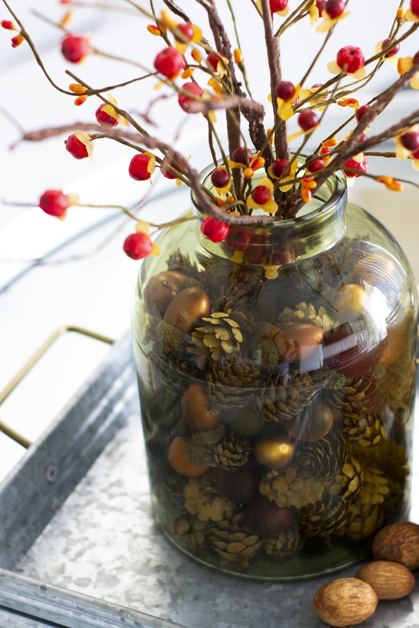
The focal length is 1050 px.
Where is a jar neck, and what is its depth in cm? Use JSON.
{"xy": [285, 232], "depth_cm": 62.7}
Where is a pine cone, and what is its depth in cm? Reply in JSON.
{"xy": [223, 328], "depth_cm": 64.6}
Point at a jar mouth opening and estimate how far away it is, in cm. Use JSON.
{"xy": [321, 197], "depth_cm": 68.3}
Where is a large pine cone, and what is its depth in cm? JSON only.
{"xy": [291, 486], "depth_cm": 68.1}
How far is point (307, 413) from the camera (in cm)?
65.7
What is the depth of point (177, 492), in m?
0.74
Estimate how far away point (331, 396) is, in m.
0.66
